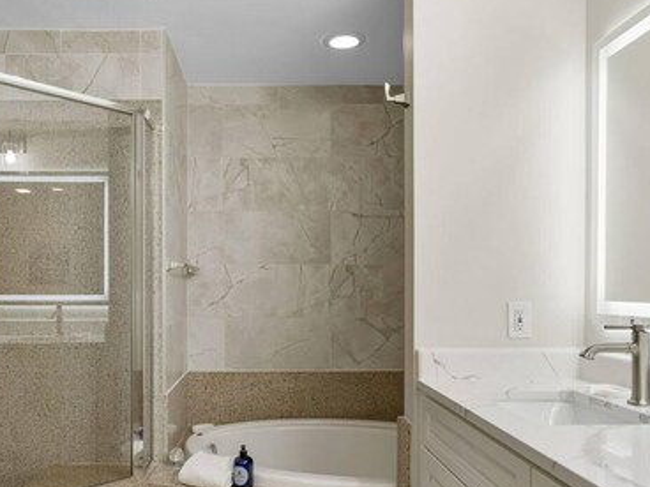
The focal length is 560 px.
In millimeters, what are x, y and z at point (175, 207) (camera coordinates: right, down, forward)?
(-731, -171, 2662)

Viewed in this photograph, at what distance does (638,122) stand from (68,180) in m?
1.95

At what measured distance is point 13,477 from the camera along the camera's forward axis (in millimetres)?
1839

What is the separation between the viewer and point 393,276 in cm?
311

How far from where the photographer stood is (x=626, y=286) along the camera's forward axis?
5.87 ft

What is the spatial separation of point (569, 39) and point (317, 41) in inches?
42.5

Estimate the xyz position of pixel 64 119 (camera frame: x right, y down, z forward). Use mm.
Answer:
(-1024, -484, 2133)

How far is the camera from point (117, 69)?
96.8 inches

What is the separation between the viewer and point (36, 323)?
1978mm

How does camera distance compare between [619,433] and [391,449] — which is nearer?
[619,433]

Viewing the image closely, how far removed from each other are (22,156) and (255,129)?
137cm

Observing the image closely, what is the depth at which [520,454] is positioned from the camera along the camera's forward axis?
1.15 metres

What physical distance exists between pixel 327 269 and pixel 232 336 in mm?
643

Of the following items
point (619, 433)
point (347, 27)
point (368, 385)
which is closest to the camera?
point (619, 433)

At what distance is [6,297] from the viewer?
1881 millimetres

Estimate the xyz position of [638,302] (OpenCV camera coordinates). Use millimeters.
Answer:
(916, 183, 1734)

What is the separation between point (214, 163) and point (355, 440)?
1670 millimetres

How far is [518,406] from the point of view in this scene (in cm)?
162

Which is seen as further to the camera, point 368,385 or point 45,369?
point 368,385

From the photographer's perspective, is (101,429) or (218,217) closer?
(101,429)

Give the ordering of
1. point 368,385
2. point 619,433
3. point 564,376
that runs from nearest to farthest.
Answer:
point 619,433, point 564,376, point 368,385

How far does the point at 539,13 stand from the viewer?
2035 millimetres

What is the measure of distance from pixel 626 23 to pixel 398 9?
2.87 feet
